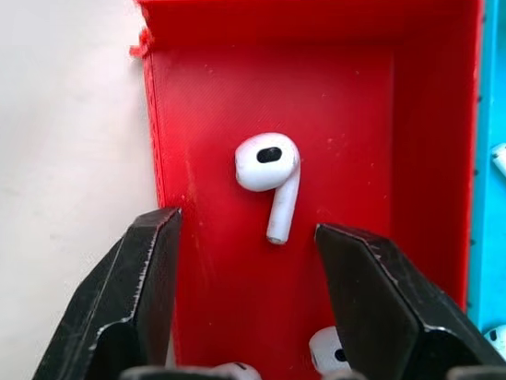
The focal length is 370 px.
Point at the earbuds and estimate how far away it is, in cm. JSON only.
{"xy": [266, 166], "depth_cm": 9.5}
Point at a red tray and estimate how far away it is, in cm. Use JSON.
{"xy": [209, 124], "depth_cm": 10.4}
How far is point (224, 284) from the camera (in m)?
0.109
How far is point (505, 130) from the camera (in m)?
0.110
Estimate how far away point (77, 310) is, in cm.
6.2
